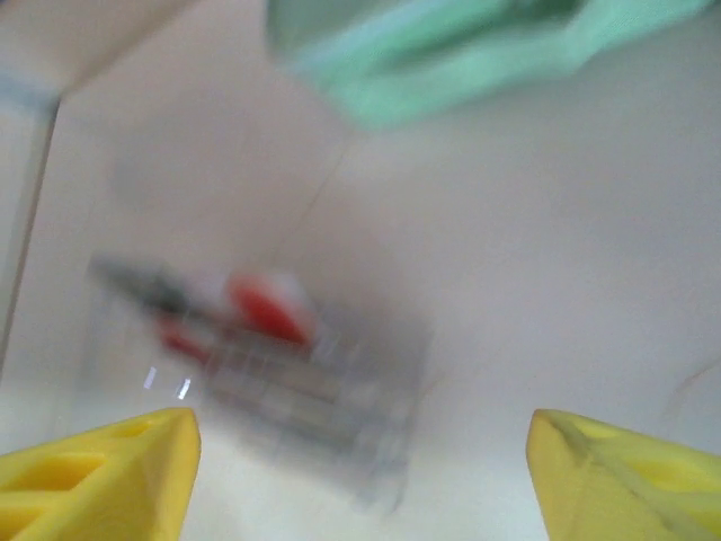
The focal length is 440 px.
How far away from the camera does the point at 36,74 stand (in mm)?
680

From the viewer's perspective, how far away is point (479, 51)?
0.225m

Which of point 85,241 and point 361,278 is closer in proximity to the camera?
point 361,278

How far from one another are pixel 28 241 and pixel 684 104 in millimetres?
837

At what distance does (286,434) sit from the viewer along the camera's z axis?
310 mm

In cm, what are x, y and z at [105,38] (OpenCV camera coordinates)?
(-34.9, -31.9, 60.4)

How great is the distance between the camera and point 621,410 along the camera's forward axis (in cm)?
20.1

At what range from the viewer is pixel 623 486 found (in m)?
0.062

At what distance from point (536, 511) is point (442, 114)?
0.235 meters

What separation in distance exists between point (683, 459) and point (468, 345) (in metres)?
0.180

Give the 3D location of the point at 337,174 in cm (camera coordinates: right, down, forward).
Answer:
(-1.6, -7.3, 33.5)

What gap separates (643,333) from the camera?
20.2cm

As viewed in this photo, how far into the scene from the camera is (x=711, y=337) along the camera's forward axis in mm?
188

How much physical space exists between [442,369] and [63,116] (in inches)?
30.49

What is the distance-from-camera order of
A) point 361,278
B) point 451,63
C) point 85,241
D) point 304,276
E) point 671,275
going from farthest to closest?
point 85,241 > point 304,276 > point 361,278 > point 451,63 > point 671,275

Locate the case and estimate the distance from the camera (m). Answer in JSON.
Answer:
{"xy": [451, 51], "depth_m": 0.230}

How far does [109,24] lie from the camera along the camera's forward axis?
0.580 m

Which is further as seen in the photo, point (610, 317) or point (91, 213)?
point (91, 213)
